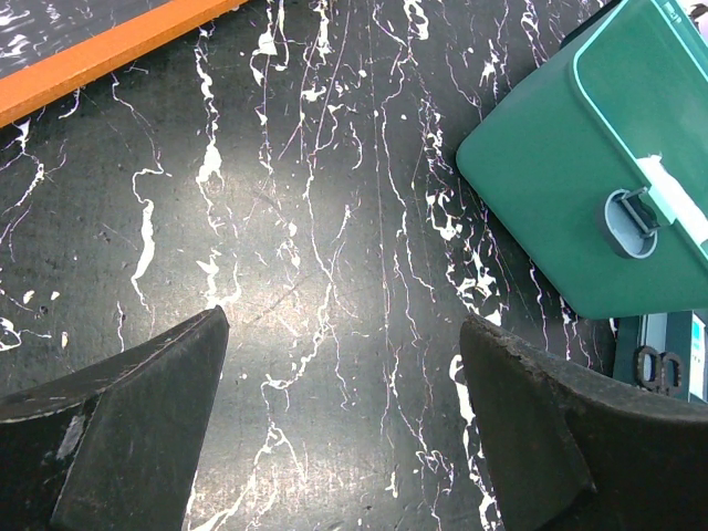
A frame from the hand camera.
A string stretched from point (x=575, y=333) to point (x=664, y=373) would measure 9.2 centimeters.
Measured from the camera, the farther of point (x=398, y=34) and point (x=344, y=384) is point (x=398, y=34).
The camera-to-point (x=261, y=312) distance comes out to 27.5 centimeters.
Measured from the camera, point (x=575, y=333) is 39.4 centimeters away.
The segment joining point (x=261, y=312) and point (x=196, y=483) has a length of 10.3 centimeters.
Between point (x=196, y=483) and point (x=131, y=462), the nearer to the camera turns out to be point (x=131, y=462).
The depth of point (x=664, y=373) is 39.6 centimeters.
